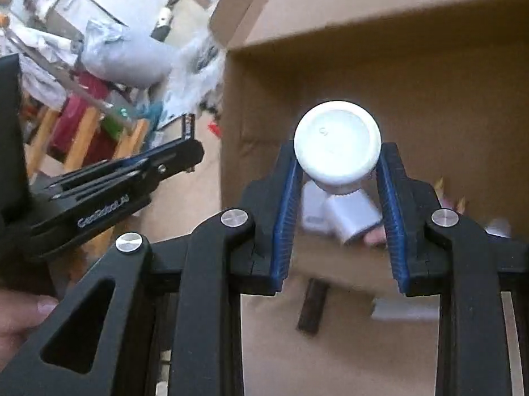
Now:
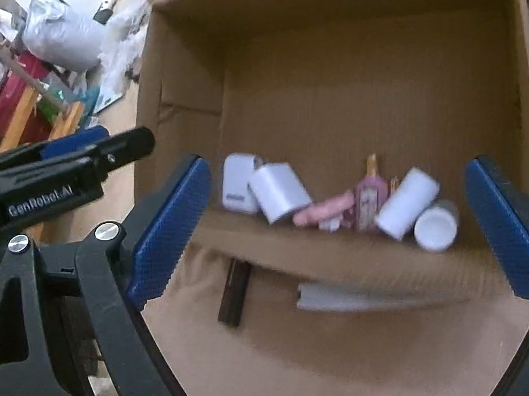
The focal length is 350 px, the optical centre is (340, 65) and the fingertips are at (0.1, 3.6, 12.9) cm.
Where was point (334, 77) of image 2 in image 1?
[401, 108]
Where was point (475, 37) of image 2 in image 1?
out of view
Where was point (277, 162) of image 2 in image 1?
[351, 186]
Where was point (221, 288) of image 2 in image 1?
[301, 301]
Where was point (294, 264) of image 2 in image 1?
[364, 280]
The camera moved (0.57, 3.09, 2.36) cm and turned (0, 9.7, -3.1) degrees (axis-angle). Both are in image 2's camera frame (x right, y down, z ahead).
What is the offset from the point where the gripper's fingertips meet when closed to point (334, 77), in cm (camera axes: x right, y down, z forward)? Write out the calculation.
Same point in image 1: (401, 108)
Lens distortion: small
Corrected for the turn = (401, 108) rotated by (0, -9.7, 3.1) degrees = (339, 109)
Disparity in y = 109 - 77 = 32 px
Pixels from centre = 109 - 65 = 44 px
Depth = (focal length * move down - pixels from centre * move ahead) / disparity = (350 * 3.09 - 44 * 2.36) / 32 = (1081.5 - 103.84) / 32 = 977.66 / 32 = 30.6 cm
Right of the camera = (x - centre x) * depth / focal length = (334 - 340) * 30.6 / 350 = -0.5 cm
Down from the camera = (y - centre y) * depth / focal length = (77 - 65) * 30.6 / 350 = 1.0 cm
Offset = (right, down, depth) - fingertips = (-0.5, 1.0, 30.6) - (0.1, 3.6, 12.9) = (-0.6, -2.6, 17.7) cm
Would closing now pinch that exact spot? no
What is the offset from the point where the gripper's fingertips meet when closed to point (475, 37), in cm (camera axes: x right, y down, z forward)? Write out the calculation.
Same point in image 1: out of view, so can't triangulate
Depth by eye ≈ 25.3 cm
Right of the camera ≈ 10.3 cm
Down from the camera ≈ -2.1 cm
Offset = (right, down, depth) - fingertips = (10.3, -2.1, 25.3) - (0.1, 3.6, 12.9) = (10.2, -5.7, 12.4) cm
Would closing now pinch that exact spot? no
